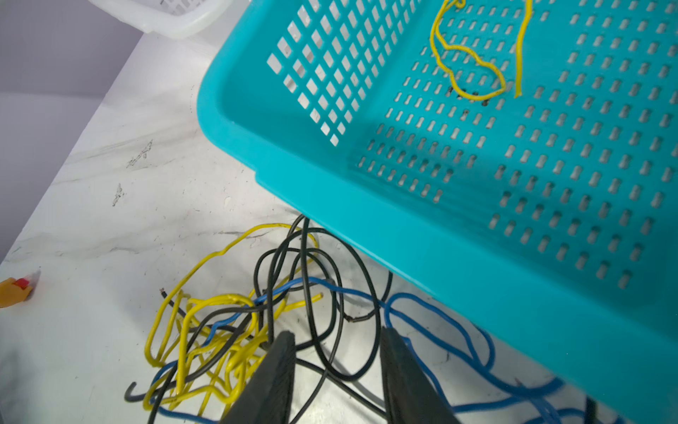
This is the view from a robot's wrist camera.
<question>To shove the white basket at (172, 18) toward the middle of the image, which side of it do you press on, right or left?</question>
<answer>left</answer>
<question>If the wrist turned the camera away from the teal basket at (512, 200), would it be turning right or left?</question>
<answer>left</answer>
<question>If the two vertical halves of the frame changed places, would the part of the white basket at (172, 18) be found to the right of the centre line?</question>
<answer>yes</answer>
